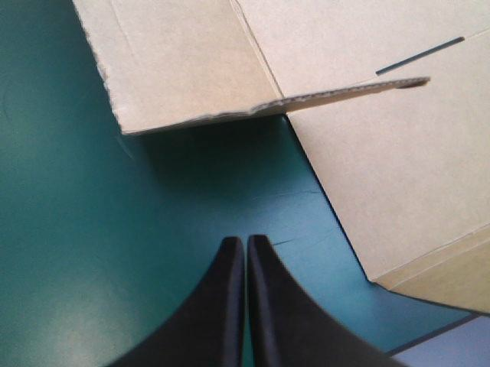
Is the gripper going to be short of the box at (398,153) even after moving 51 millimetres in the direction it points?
yep

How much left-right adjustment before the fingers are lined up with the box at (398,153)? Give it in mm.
right 86

